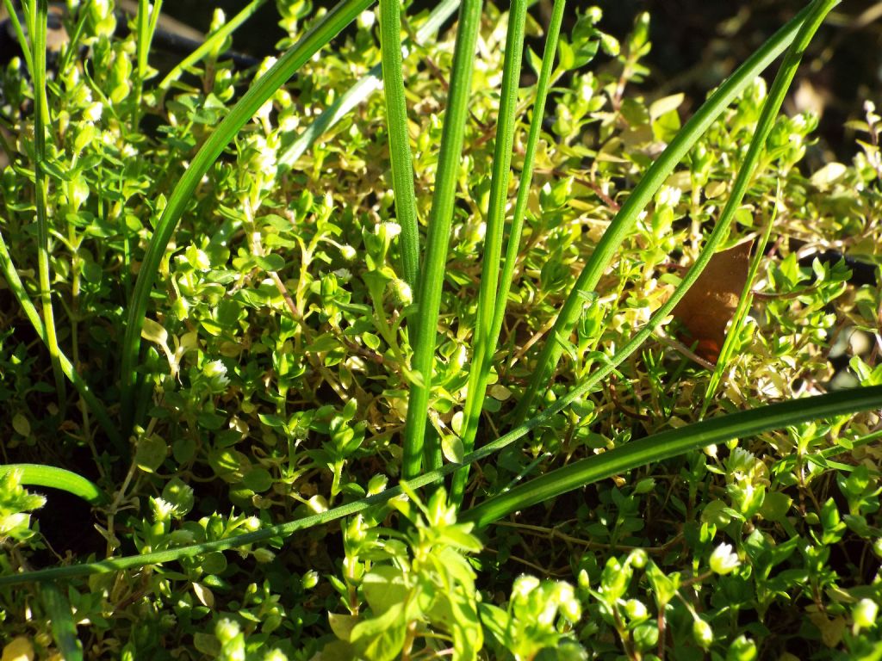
the surface at (527,546) depth from viewpoint	33 centimeters
the curved grass blade at pixel (739,314) distance to camera	32 centimeters
more distant: the surface at (22,492) or the surface at (653,115)	the surface at (653,115)
camera depth of the surface at (748,367)	35 centimeters
distance the curved grass blade at pixel (739,314) to the surface at (748,367)	3 centimeters
estimated 3D distance, the surface at (653,115) to the surface at (22,492)	21 centimeters
